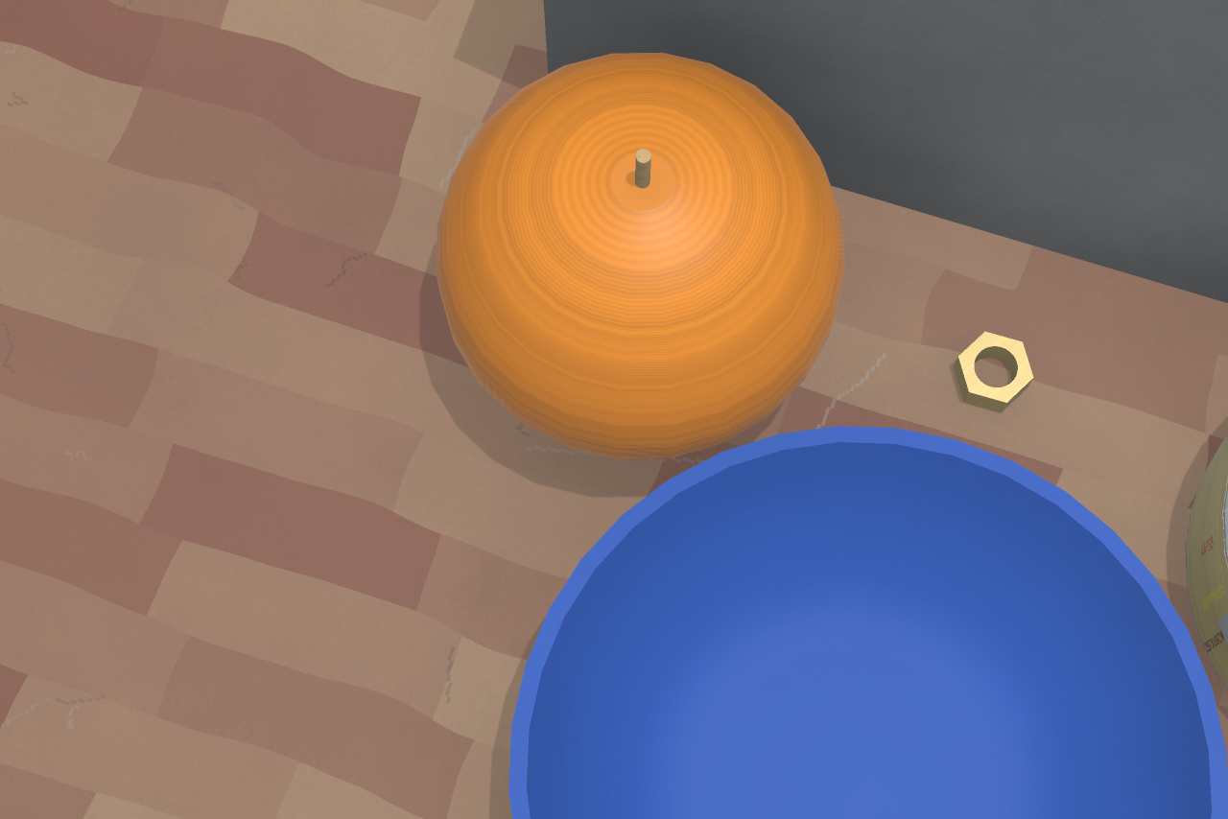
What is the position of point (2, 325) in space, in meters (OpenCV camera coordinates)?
(-0.120, -0.016, 0.417)

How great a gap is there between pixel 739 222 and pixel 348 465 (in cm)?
9.9

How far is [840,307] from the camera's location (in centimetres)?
41.8

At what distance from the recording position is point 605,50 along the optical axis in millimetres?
402

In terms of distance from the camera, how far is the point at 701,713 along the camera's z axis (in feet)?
1.279

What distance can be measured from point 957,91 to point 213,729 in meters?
0.178

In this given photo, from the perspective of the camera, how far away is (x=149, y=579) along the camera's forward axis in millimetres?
402

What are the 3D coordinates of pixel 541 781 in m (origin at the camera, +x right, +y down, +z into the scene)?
(-0.012, 0.063, 0.364)

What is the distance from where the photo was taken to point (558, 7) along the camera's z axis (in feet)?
1.285

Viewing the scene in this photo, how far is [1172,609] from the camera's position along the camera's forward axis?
36.8 cm

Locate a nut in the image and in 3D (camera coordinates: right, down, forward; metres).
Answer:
(1002, 353), at (0.075, -0.011, 0.411)

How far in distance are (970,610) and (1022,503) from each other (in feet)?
0.084

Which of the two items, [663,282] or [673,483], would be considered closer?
[663,282]

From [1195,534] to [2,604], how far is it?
222mm

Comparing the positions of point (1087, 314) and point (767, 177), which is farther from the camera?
point (1087, 314)

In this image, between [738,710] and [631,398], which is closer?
[631,398]

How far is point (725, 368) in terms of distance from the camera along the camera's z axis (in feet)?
1.176

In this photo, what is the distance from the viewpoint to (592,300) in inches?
13.85
